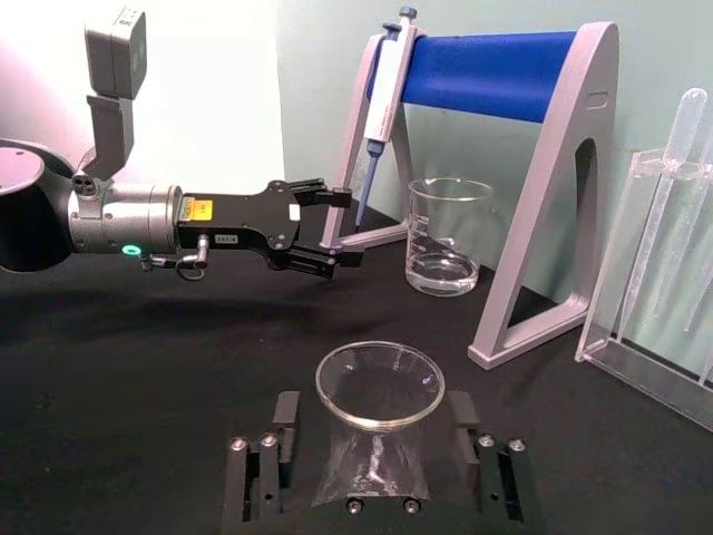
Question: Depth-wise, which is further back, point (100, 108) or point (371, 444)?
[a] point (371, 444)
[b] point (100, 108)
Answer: b

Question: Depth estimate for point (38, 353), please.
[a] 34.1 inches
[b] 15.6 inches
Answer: b

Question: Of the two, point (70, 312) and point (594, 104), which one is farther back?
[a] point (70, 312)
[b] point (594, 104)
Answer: a

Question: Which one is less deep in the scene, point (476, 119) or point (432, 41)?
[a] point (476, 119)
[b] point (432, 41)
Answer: b

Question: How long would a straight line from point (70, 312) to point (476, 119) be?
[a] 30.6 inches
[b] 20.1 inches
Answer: b

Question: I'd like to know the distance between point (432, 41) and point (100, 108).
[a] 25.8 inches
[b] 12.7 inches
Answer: b

